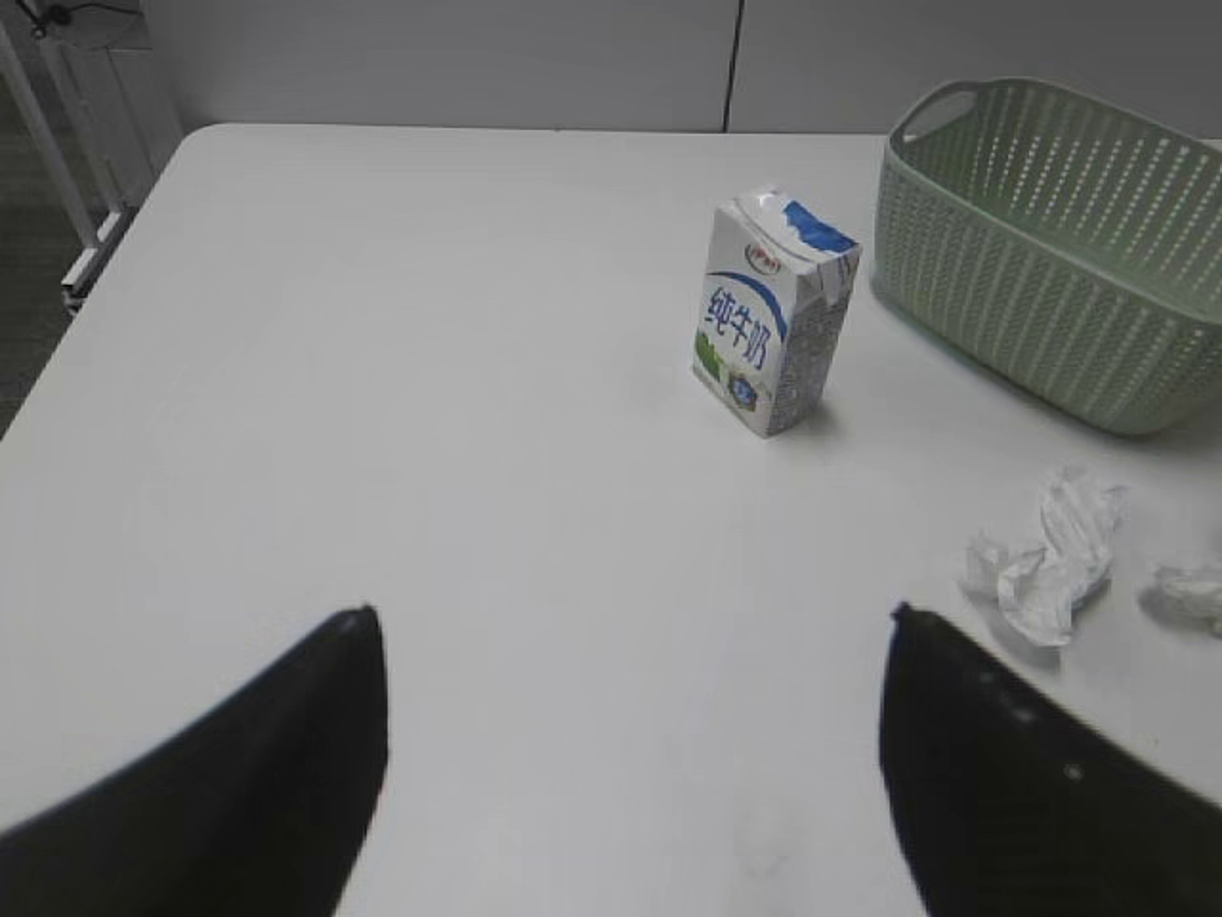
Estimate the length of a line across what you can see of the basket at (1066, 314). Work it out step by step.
Physical size ≈ 17.1 cm
Opposite edges: (1011, 378), (1115, 109)
Size in the image = sqrt((1115 - 1011)^2 + (378 - 109)^2) = 288 px
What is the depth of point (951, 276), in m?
0.510
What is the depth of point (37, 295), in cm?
170.5
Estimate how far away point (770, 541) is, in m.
0.441
